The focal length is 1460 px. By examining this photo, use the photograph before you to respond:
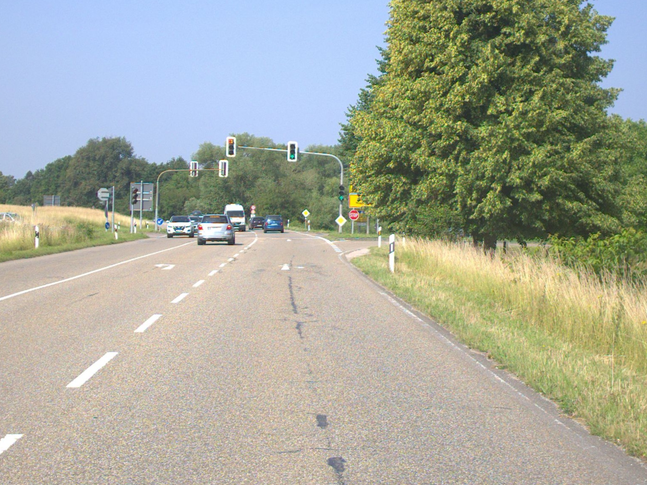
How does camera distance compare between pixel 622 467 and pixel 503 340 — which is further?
pixel 503 340

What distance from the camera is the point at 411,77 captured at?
5209 centimetres

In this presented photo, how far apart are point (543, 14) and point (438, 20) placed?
4.04 meters

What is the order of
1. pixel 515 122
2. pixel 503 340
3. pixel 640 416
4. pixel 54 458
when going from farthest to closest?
pixel 515 122 > pixel 503 340 > pixel 640 416 > pixel 54 458

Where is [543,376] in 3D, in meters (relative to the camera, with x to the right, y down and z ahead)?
(2.03, 1.22, 13.53)

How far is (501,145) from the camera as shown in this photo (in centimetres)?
5012

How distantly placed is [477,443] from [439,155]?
4066cm

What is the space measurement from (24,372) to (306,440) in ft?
15.5

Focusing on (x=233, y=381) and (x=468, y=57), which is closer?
(x=233, y=381)

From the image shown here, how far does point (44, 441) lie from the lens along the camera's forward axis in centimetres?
954

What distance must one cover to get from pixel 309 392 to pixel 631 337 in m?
6.83

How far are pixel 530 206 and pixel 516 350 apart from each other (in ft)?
115

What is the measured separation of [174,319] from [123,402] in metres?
8.45

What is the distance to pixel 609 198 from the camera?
52.8 m

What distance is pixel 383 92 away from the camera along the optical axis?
190ft

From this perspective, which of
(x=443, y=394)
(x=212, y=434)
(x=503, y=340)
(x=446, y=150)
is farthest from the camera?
(x=446, y=150)

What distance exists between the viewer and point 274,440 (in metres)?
9.81

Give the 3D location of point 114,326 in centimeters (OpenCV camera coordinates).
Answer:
(-277, 111, 1925)

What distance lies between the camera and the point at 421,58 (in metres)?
52.7

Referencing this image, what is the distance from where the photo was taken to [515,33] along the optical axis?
51.5 metres

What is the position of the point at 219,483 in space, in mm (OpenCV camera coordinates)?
(-585, 1346, 8198)

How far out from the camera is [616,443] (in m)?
10.0

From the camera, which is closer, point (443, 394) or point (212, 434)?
point (212, 434)
